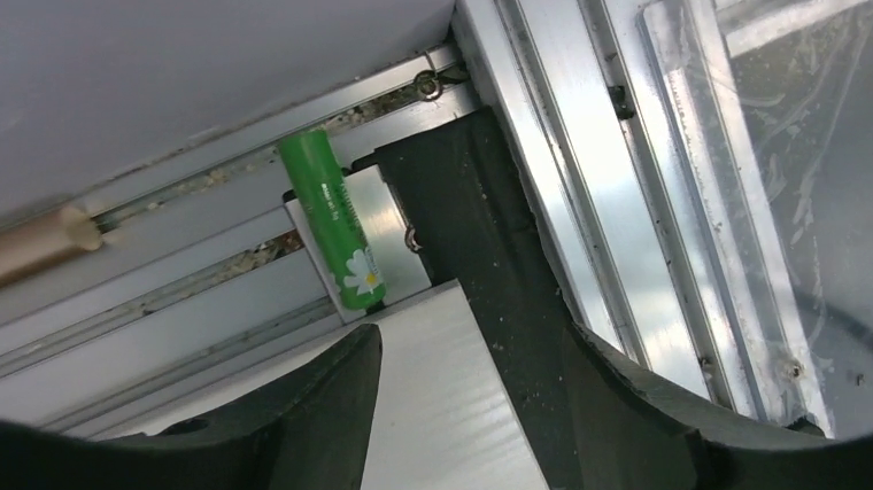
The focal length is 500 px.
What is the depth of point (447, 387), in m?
0.19
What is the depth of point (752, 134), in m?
0.18
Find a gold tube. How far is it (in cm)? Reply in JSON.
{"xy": [60, 235], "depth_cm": 17.4}
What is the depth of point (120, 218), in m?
0.18
